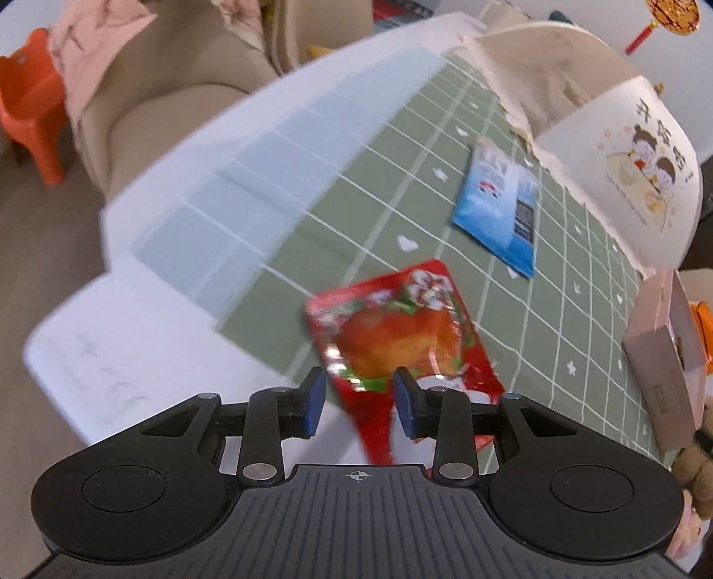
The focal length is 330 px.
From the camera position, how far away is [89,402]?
0.127 metres

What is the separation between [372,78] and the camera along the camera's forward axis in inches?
12.66

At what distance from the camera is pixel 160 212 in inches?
7.13

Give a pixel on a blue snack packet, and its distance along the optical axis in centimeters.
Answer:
(499, 205), 27.5 centimeters

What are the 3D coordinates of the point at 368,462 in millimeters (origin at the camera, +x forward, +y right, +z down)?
(168, 6, 92)

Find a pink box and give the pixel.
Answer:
(664, 356)

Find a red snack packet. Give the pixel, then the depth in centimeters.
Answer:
[392, 330], 18.8 centimeters

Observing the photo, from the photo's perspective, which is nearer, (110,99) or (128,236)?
(128,236)

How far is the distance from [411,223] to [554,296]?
6.36 inches

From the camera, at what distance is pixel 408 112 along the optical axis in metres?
0.314

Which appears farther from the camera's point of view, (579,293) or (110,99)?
(110,99)

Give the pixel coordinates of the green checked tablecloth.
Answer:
(401, 178)

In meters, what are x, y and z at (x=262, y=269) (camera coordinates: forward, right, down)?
(0.191, -0.056, -0.015)

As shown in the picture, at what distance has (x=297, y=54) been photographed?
2.324ft

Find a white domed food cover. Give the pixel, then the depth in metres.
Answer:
(624, 169), 0.362 metres

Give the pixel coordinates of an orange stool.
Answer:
[31, 103]

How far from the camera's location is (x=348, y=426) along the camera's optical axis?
173 millimetres

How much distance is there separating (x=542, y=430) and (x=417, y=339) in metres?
0.115

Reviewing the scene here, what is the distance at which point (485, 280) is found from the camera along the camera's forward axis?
0.827ft

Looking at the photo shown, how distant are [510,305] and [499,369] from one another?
0.190ft

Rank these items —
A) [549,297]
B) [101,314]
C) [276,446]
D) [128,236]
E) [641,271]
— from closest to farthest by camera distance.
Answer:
[276,446] < [101,314] < [128,236] < [549,297] < [641,271]

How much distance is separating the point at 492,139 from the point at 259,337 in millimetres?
355

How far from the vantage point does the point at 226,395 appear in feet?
0.518
